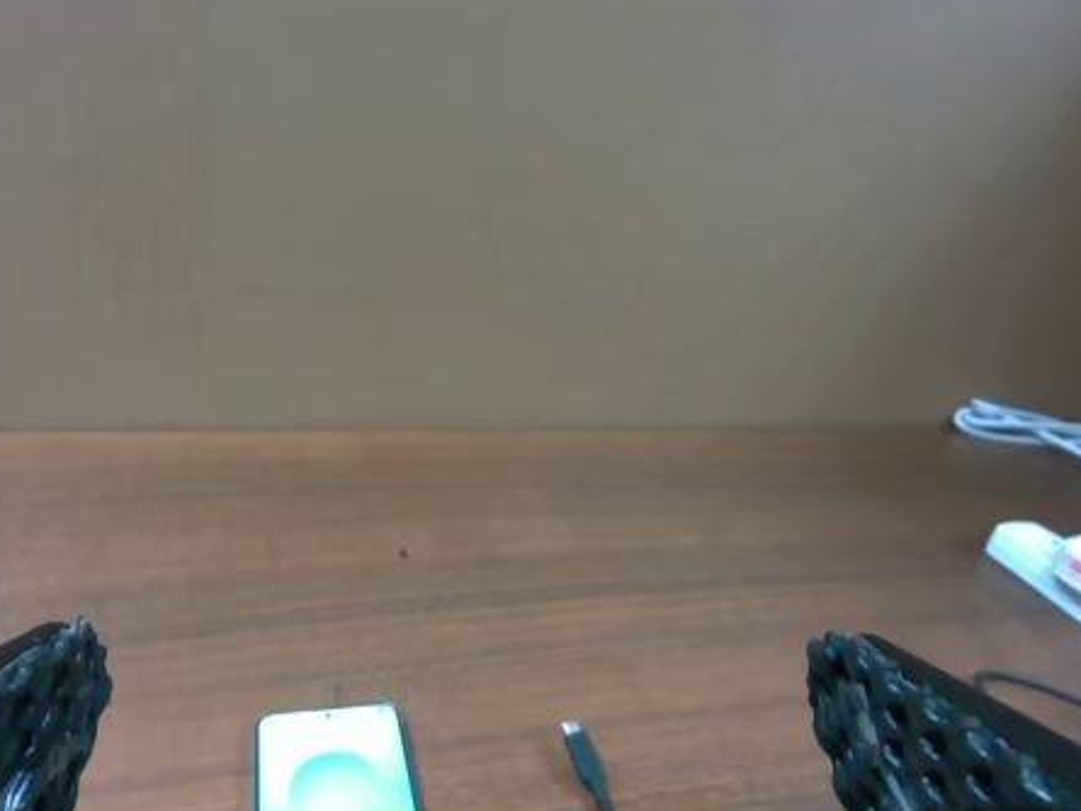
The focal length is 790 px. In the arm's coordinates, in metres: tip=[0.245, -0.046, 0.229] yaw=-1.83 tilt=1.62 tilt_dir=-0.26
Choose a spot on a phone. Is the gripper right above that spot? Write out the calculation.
Phone: pixel (331, 751)
Spot straight below the gripper: below the picture
Offset right in the picture ~ -0.030 m
Offset up in the picture ~ 0.193 m
Picture right, in the arm's axes = (cos(yaw), sin(yaw)) = (cos(-1.83), sin(-1.83)) = (-0.256, -0.967)
Picture up, in the arm's axes = (-sin(yaw), cos(yaw)) = (0.967, -0.256)
Move = offset right * picture right + offset up * picture up = -0.030 * (-0.256, -0.967) + 0.193 * (0.967, -0.256) = (0.194, -0.020) m
Target = tip + move = (0.245, -0.046) + (0.194, -0.020) = (0.439, -0.066) m
Distance to move = sqrt(0.194**2 + (-0.020)**2) = 0.195 m
Lined up (within 0.02 m)? 0.195 >= 0.02, so no
